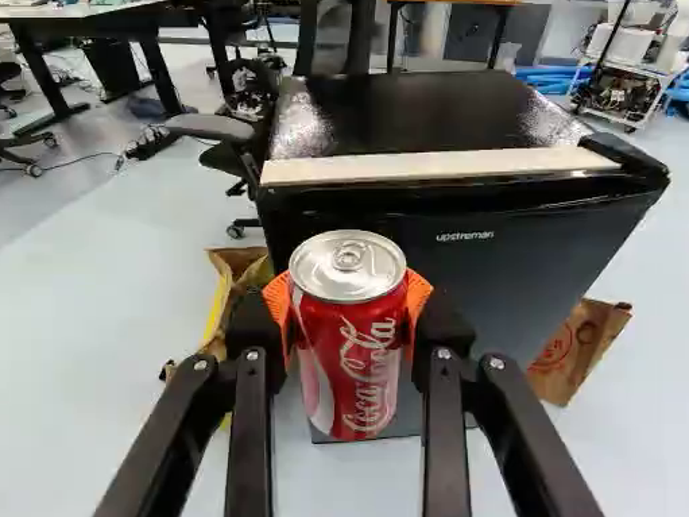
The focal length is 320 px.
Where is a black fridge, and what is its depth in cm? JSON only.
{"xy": [514, 236], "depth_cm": 40.0}
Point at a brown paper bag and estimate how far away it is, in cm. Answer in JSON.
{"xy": [595, 323], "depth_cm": 84.3}
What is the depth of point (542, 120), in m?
0.481
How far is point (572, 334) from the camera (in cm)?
87.5
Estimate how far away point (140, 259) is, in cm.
134.4
